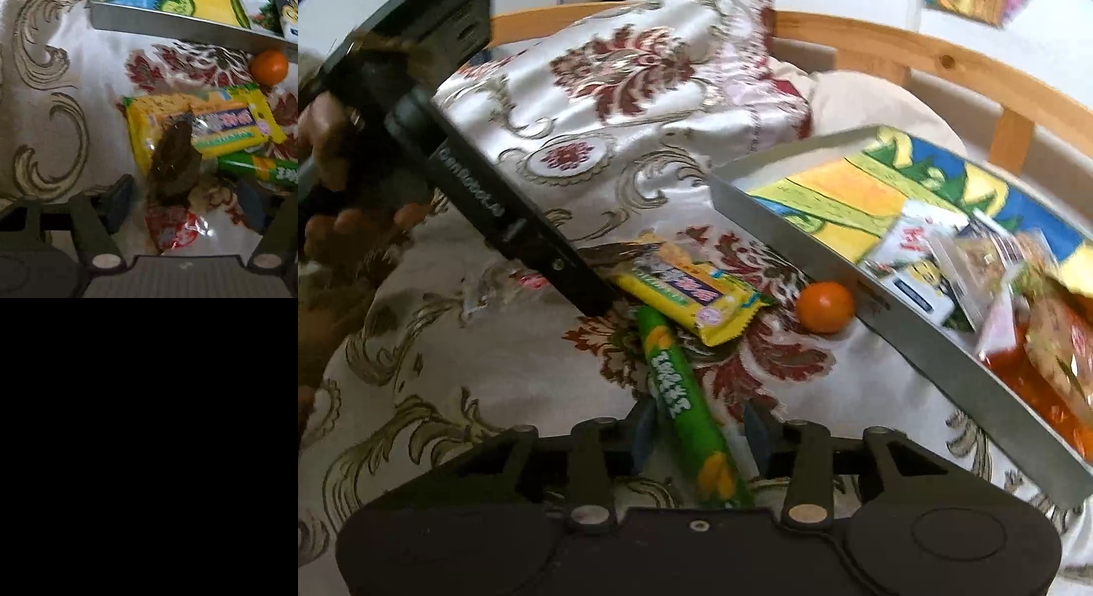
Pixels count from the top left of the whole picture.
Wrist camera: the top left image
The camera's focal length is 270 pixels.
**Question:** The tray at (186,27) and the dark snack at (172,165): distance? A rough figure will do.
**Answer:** 5 inches

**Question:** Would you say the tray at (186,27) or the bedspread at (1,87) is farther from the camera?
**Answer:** the tray

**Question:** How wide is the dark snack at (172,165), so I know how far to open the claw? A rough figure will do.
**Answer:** 1 inch

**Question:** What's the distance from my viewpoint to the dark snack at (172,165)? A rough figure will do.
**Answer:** 6 inches

